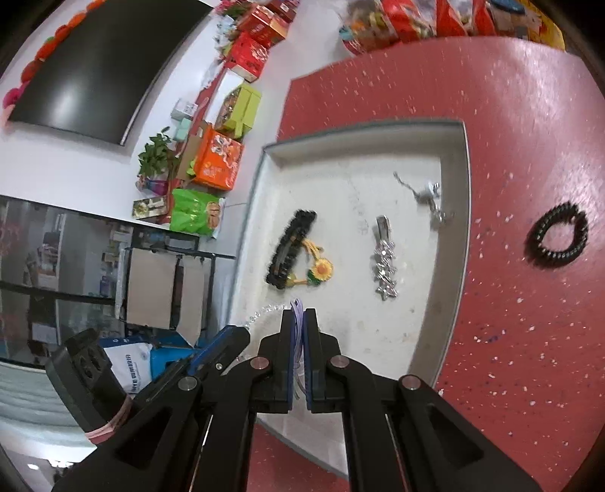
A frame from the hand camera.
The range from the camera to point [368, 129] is 168 mm.
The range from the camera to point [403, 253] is 160 mm.
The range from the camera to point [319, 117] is 238 mm.
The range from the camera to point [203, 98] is 1359 mm.
